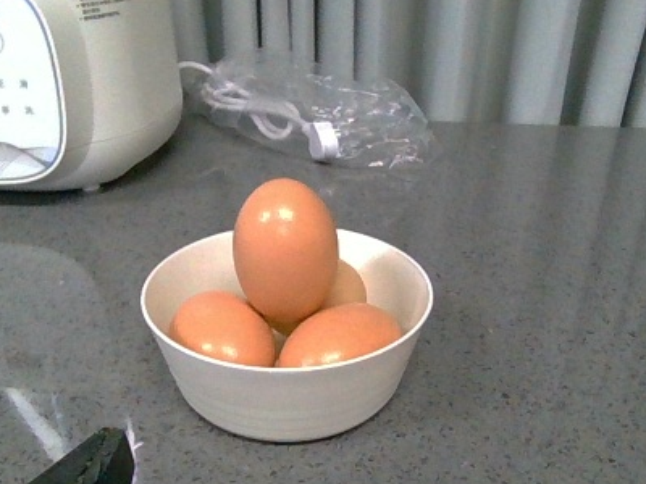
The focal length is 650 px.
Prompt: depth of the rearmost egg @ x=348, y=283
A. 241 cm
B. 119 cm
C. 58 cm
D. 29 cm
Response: D.

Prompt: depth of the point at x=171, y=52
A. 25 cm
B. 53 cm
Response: B.

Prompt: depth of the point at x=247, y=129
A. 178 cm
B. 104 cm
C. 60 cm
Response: C.

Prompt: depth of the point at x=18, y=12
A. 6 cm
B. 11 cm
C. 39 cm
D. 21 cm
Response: C.

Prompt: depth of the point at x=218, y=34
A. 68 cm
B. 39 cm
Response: A.

